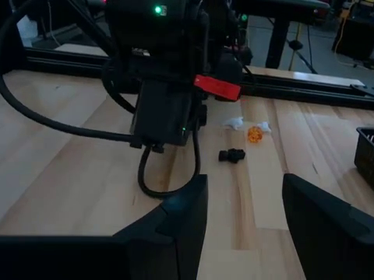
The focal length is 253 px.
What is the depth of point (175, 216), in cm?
6.7
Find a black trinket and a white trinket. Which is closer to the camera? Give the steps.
Black trinket: pixel (231, 155), depth: about 32.4 cm
White trinket: pixel (233, 123), depth: about 40.7 cm
Depths: 32.4 < 40.7
Closer to the camera: black trinket
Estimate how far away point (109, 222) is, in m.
0.233
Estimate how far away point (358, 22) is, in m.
3.525
